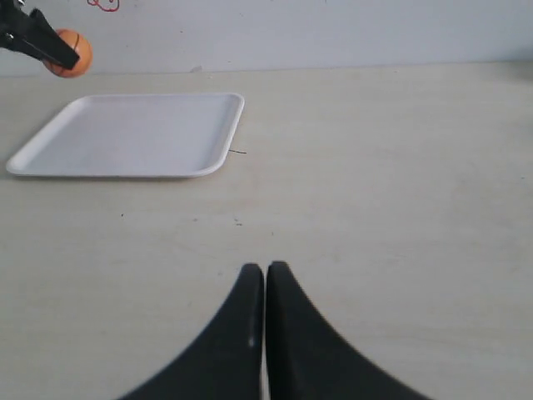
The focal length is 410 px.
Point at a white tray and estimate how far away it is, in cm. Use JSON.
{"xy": [126, 132], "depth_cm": 52.5}
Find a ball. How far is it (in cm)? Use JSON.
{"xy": [82, 53], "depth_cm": 44.9}
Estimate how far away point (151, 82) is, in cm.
66.4
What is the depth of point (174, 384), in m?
0.063
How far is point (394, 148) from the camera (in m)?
0.454
